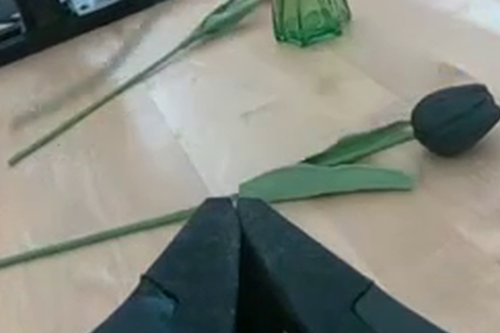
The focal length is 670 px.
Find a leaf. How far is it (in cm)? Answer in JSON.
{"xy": [303, 181], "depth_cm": 38.2}
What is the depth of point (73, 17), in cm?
74.0
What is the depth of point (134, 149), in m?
0.485
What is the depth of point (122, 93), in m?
0.578
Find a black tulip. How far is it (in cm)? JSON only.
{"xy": [457, 112], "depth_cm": 35.3}
